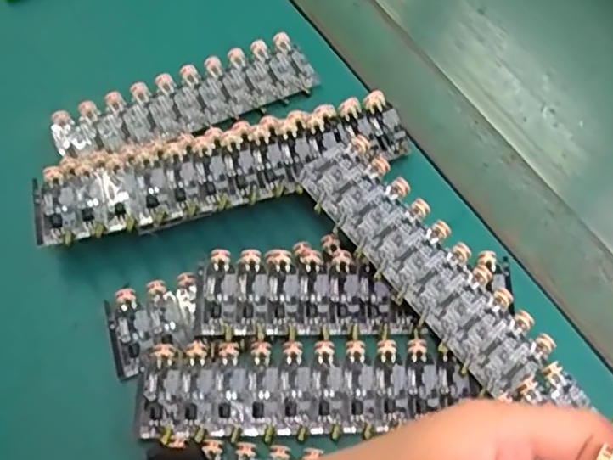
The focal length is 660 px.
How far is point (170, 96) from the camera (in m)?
0.385
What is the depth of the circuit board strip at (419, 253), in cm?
34.2
